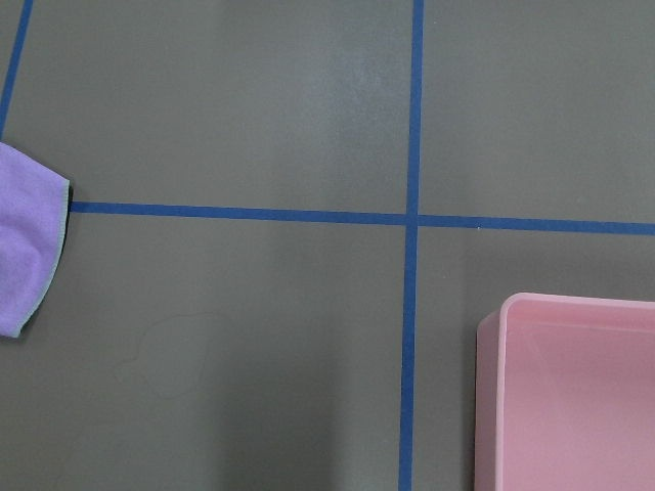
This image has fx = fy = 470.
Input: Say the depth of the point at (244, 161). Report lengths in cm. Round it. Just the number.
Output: 44
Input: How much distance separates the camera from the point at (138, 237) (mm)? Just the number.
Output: 430
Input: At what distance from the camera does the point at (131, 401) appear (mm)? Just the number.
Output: 402
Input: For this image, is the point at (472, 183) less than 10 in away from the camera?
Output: No
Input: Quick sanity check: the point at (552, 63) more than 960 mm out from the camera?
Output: No
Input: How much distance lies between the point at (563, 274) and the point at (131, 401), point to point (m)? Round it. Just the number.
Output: 0.38
